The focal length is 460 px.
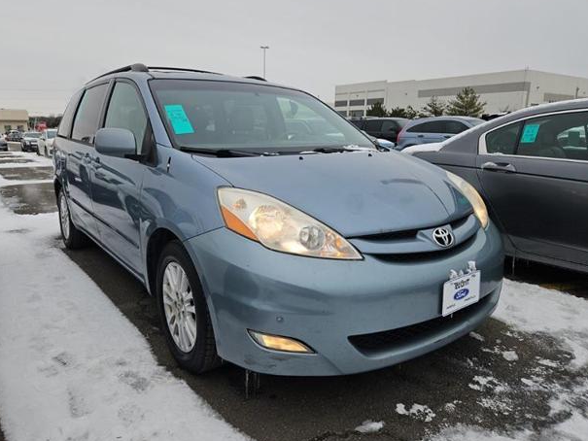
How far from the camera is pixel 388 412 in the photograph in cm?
212

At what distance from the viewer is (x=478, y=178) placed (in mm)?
3923

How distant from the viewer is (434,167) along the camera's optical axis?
2859 mm

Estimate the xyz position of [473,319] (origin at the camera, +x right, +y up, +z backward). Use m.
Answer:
(0.87, -0.48, -2.25)

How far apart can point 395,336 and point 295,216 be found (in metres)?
0.68

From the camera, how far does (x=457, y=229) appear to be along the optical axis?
2272 mm

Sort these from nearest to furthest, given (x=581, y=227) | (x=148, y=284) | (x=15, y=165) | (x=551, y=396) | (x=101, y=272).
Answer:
(x=551, y=396) < (x=148, y=284) < (x=581, y=227) < (x=101, y=272) < (x=15, y=165)

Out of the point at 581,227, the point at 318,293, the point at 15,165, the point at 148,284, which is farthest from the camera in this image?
the point at 15,165

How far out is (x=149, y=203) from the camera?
8.25 ft

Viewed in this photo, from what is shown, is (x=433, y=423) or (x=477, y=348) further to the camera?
(x=477, y=348)

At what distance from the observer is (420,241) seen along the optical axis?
2038 millimetres

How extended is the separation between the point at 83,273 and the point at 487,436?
132 inches

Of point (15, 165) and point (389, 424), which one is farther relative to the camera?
point (15, 165)

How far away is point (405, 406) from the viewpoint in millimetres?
2168

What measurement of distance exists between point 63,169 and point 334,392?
3570 millimetres

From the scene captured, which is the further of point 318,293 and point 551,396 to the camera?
point 551,396

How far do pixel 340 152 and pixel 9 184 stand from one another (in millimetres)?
10414

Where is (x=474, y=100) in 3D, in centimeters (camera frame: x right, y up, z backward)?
(1801, 1196, -4624)

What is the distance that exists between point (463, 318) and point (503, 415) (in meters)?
0.45

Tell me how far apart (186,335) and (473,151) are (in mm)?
2975

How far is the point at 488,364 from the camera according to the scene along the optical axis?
2.55 metres

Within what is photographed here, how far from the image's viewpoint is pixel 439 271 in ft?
6.58

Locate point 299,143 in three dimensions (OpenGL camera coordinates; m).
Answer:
(0.04, 0.48, -2.88)
